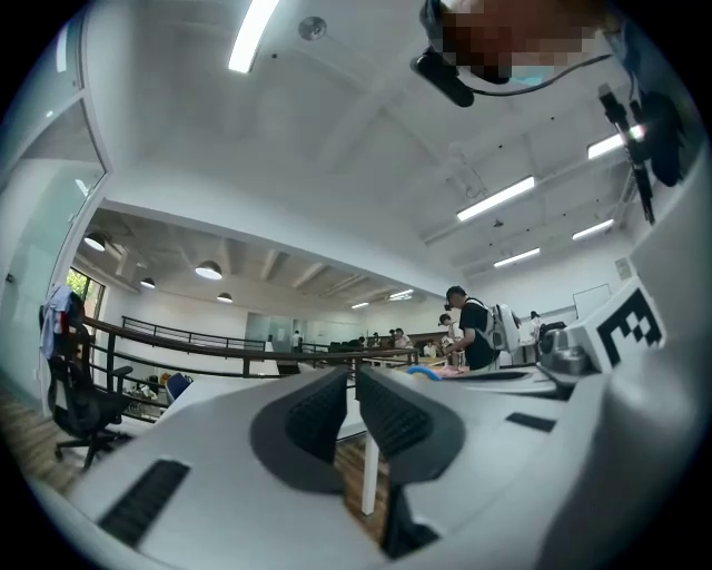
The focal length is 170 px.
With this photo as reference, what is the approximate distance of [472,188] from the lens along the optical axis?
2625mm

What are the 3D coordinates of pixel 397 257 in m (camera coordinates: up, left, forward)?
(0.520, -0.820, 3.134)

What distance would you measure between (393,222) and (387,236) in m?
0.528

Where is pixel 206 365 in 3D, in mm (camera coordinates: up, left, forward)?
(-2970, 5436, 4569)

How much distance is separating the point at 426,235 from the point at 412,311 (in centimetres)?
350.9

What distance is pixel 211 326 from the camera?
5.161 metres

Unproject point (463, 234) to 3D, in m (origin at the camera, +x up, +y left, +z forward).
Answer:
(1.289, -2.765, 3.747)

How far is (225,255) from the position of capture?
184.20 inches

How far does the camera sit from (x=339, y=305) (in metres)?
7.120

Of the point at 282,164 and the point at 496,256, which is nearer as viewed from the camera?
the point at 282,164

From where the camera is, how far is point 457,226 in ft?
11.209

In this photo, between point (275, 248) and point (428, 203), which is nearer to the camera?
point (275, 248)

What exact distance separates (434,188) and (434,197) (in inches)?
9.04

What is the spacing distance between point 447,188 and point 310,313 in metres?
6.627

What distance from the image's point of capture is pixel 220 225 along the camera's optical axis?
1439 millimetres

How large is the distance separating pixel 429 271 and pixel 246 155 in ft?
13.832

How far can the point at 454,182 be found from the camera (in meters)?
2.605

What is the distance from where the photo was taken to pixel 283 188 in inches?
80.24

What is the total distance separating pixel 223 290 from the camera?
18.151 ft

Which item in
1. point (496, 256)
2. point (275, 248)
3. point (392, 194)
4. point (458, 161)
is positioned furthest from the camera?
point (496, 256)

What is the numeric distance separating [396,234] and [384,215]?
46.7cm

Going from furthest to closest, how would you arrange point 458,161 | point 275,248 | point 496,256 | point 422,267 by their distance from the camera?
point 496,256
point 422,267
point 458,161
point 275,248
